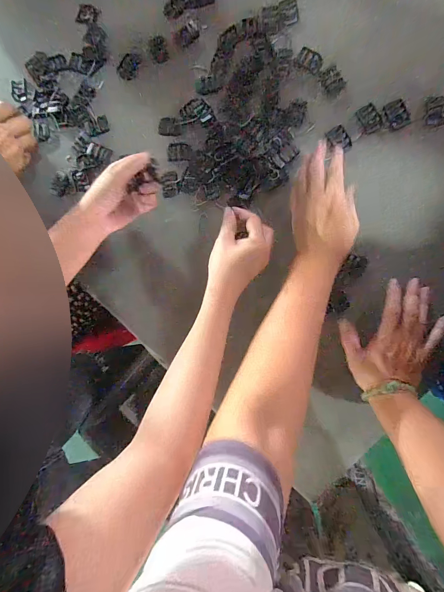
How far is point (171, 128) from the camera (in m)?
0.472
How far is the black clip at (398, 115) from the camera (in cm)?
41.5
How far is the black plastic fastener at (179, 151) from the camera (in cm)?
47.3
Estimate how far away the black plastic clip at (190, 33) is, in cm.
46.5
